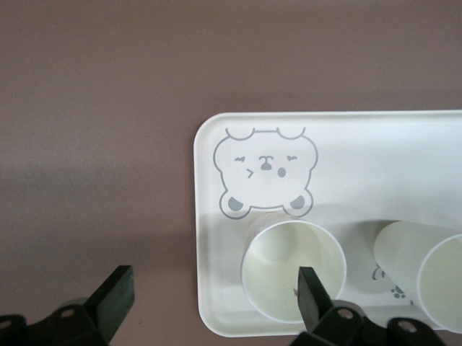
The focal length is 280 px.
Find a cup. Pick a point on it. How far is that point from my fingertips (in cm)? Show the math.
Where the fingertips would meet: pixel (215, 281), depth ≈ 16.4 cm
Cup: pixel (292, 270), depth ≈ 27.9 cm
Ahead = object depth - fingertip depth = 27.9 - 16.4 = 11.5 cm
Right of the fingertips ≈ 7.0 cm
Down from the fingertips ≈ 3.2 cm
Distance = √(ahead² + right² + down²) = √(11.5² + 7.0² + 3.2²) = 13.8 cm
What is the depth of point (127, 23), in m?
0.269
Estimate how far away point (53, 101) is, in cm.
27.1
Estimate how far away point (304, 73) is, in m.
0.274
